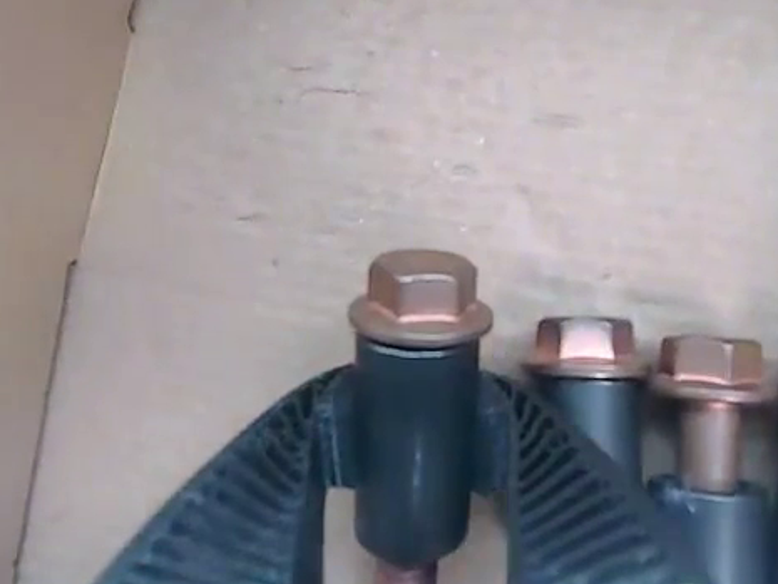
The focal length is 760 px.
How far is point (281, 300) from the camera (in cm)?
16.6
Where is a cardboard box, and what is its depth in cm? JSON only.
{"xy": [462, 51], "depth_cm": 16.5}
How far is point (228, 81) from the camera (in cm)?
17.5
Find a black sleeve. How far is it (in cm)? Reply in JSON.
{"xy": [410, 444], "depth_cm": 11.1}
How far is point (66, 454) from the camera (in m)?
0.171
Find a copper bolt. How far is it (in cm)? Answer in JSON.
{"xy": [417, 298], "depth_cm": 11.0}
